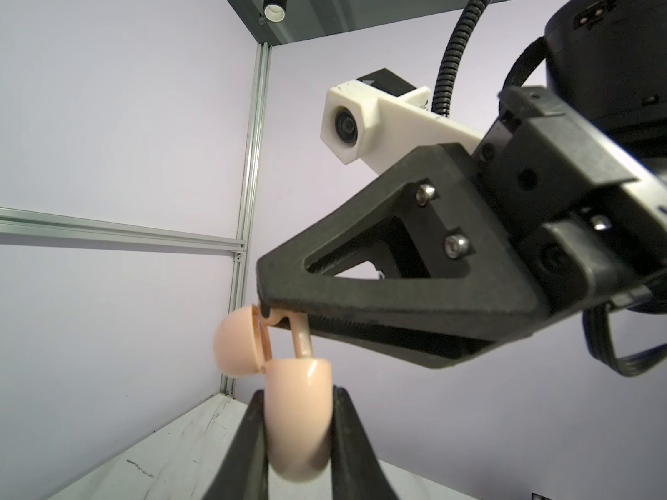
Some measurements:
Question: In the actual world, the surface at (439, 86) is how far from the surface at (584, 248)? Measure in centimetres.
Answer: The segment joining the surface at (439, 86) and the surface at (584, 248) has a length of 12.0 centimetres.

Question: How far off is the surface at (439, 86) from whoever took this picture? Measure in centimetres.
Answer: Measured from the camera, the surface at (439, 86) is 16.4 centimetres away.

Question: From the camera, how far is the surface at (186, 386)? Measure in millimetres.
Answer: The surface at (186, 386) appears at a camera distance of 660 millimetres.

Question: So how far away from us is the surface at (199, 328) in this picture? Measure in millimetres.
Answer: Along the camera's viewing axis, the surface at (199, 328) is 680 millimetres out.

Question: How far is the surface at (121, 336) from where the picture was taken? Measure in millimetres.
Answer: In camera coordinates, the surface at (121, 336) has a depth of 490 millimetres.

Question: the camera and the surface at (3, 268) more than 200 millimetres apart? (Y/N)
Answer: Y

